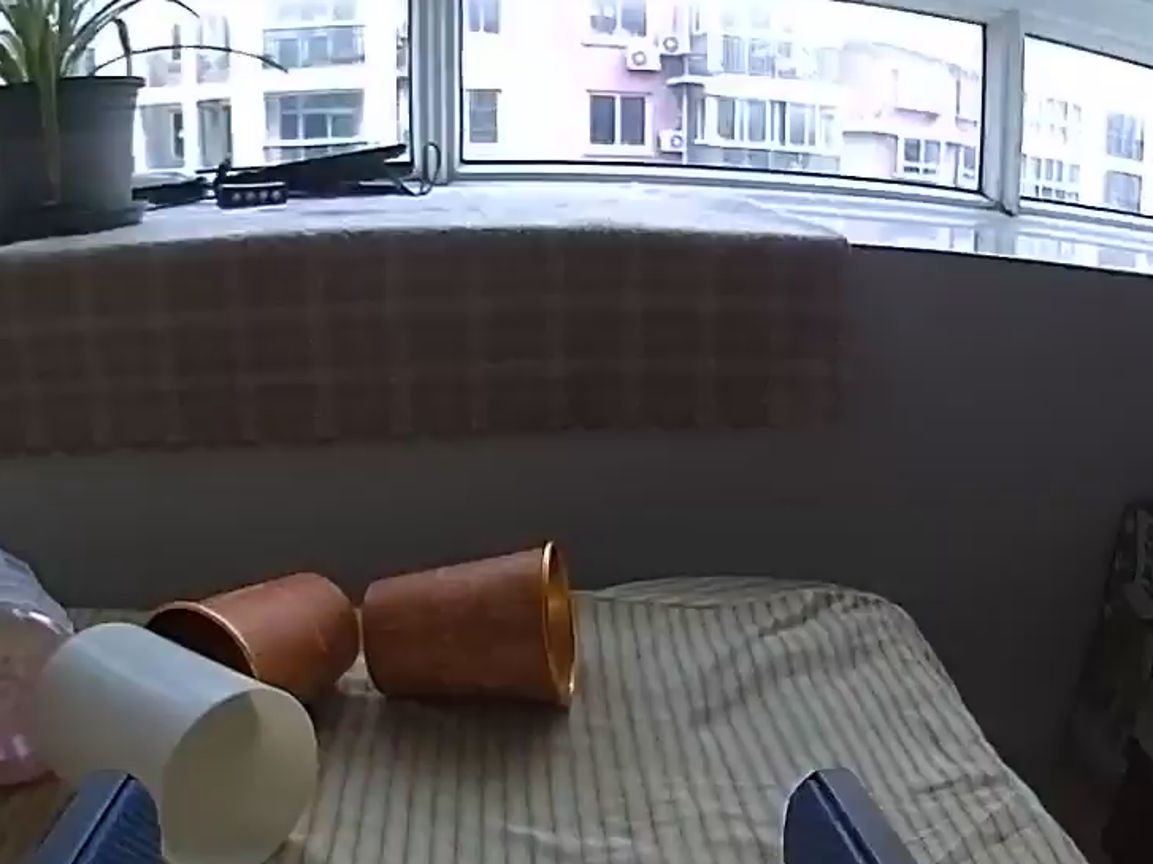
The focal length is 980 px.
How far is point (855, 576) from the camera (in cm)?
66.4
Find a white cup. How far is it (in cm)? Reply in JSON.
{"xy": [222, 752], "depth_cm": 33.0}
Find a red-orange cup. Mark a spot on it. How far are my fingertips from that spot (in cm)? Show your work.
Where the fingertips would meet: at (481, 790), depth ≈ 12.9 cm
Red-orange cup: at (470, 630), depth ≈ 40.3 cm
Forward = object depth - fingertip depth = 40.3 - 12.9 = 27.4 cm
Right of the fingertips ≈ -0.2 cm
Down from the fingertips ≈ 0.8 cm
Straight-line distance = sqrt(forward^2 + right^2 + down^2) = sqrt(27.4^2 + (-0.2)^2 + 0.8^2) = 27.4 cm
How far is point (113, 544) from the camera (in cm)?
60.9
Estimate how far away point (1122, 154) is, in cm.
132.7
